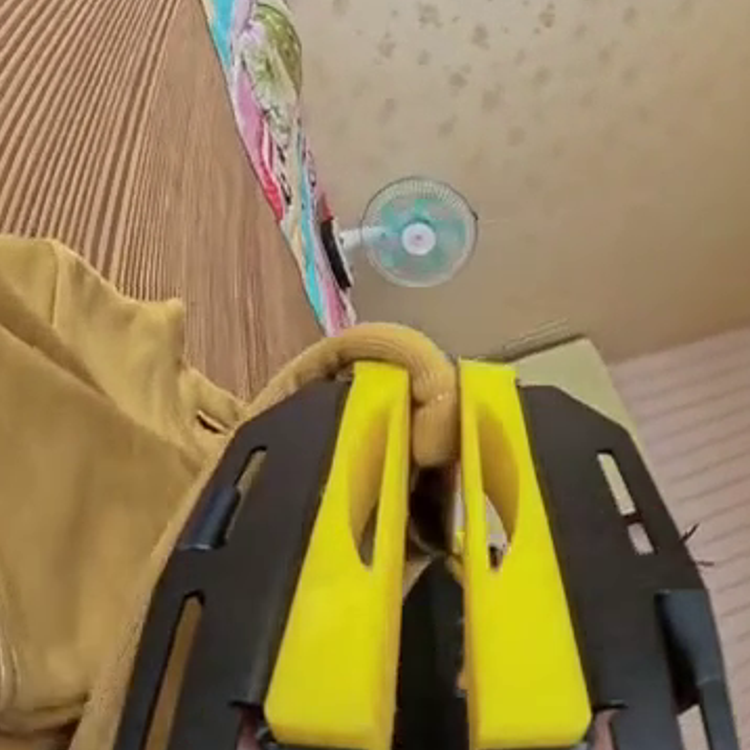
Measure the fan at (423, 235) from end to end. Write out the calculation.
Physical size ≈ 41.5 cm
Endpoints: (367, 204), (466, 259)
Size in the image = √((466 − 367)² + (259 − 204)²) = 113 px
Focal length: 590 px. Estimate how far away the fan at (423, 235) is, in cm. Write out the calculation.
Depth = focal length × physical size / size in the image = 590 × 41.5 / 113 = 216.7 cm
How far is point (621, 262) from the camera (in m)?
3.09
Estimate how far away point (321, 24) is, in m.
1.67
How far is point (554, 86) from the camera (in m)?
2.10
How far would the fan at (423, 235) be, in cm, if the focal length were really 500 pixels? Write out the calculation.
Depth = focal length × physical size / size in the image = 500 × 41.5 / 113 = 183.6 cm
